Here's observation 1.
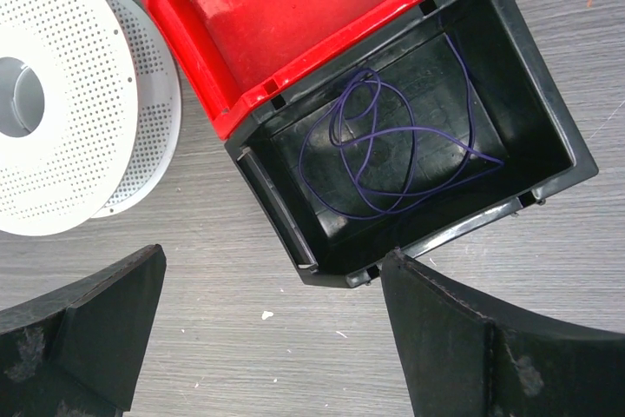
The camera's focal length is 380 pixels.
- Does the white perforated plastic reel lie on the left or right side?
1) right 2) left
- 2)
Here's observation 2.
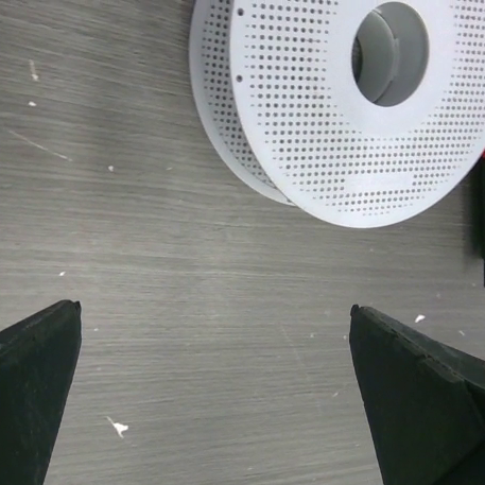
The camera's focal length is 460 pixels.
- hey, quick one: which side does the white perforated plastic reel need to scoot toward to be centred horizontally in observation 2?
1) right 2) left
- 2)
